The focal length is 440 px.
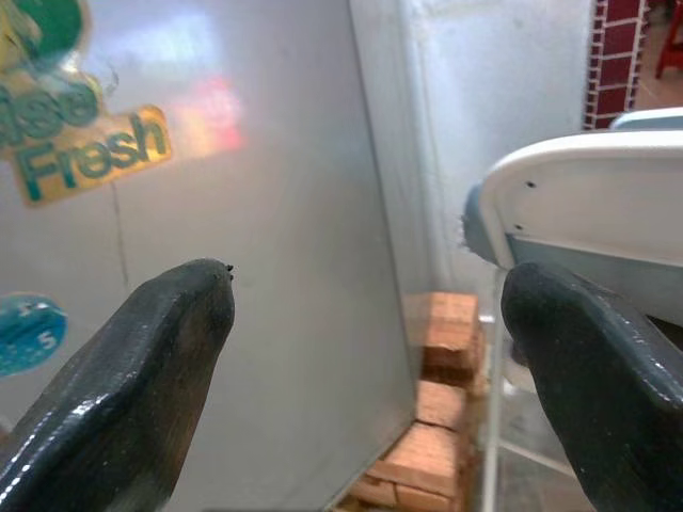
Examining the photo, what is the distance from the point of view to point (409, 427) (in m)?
0.807

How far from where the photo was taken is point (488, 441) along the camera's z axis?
75.4 cm

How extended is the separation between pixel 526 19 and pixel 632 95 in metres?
0.232

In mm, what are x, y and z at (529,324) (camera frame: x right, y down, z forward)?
(39, 15, 91)

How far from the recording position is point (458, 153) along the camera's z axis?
0.945m

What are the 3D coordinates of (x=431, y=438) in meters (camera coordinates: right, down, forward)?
(0.155, 0.328, 0.773)

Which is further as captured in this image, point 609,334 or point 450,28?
point 450,28

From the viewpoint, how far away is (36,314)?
0.307 m

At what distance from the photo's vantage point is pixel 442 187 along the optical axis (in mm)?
993

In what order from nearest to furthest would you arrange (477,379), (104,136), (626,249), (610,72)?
(104,136) < (626,249) < (610,72) < (477,379)

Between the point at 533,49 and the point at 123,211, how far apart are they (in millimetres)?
784

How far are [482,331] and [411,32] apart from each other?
67.1cm

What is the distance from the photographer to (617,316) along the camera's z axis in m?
0.068

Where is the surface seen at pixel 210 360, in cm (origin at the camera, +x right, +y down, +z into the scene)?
(-2.7, 2.2, 8.9)

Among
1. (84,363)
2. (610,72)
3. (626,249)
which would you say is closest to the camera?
(84,363)

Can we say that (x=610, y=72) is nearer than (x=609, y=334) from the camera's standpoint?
No

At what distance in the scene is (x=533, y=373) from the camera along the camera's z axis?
93mm

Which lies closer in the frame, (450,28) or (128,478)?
(128,478)

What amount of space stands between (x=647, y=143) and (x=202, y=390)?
1.287 ft

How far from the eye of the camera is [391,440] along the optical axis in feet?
2.545

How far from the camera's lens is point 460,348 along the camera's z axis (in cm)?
94.1

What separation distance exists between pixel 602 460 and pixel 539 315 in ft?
0.089

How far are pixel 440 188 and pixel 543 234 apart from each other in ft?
1.621
